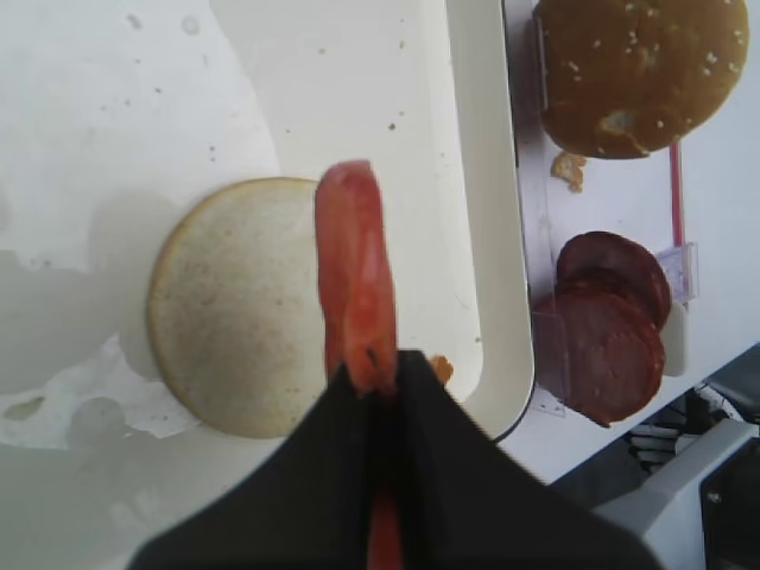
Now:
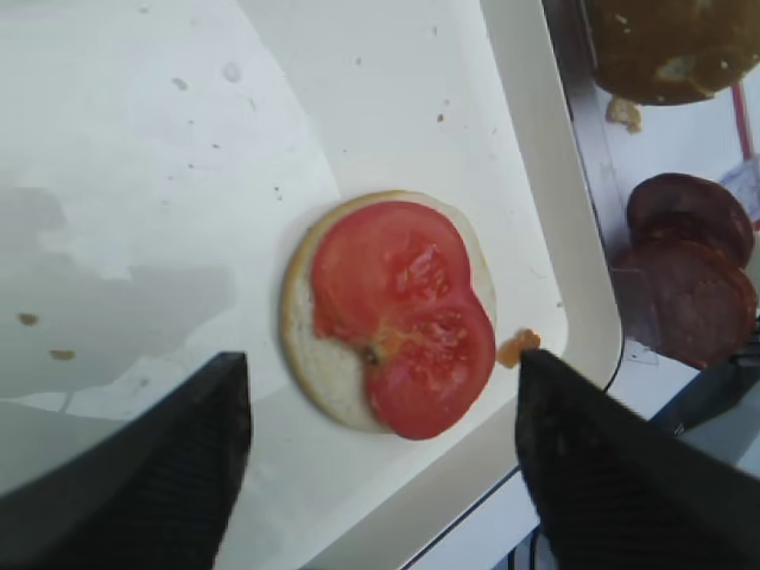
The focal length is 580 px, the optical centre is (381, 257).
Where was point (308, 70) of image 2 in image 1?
[268, 44]
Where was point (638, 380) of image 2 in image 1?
[542, 432]
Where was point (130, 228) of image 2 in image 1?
[46, 147]
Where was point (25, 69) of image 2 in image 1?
out of view
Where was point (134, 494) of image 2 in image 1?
on the gripper
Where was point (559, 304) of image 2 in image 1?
[478, 339]
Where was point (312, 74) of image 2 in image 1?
[272, 49]
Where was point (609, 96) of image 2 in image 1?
[556, 150]
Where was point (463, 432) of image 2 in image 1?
hidden
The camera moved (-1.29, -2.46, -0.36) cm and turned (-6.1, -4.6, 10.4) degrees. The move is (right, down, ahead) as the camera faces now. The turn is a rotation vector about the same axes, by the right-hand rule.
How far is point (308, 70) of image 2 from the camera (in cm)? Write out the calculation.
Match in image 1: (268, 44)
Lens distortion: small
Without the rotation = (268, 44) rotated by (6.1, 4.6, -10.4) degrees = (268, -4)
Disparity in y = -4 − 70 = -74 px
Pixels from centre = -4 − 257 = -261 px
Depth = (focal length × move down − pixels from centre × move ahead) / disparity = (580 × (-2.46) − (-261) × (-0.36)) / (-74) = (-1426.8 − 93.96) / (-74) = -1520.76 / (-74) = 20.6 cm
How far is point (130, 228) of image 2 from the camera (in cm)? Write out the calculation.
Match in image 1: (46, 147)
Lens distortion: small
Without the rotation = (46, 147) rotated by (6.1, 4.6, -10.4) degrees = (80, 146)
Disparity in y = 146 − 228 = -82 px
Pixels from centre = 146 − 257 = -111 px
Depth = (focal length × move down − pixels from centre × move ahead) / disparity = (580 × (-2.46) − (-111) × (-0.36)) / (-82) = (-1426.8 − 39.96) / (-82) = -1466.76 / (-82) = 17.9 cm
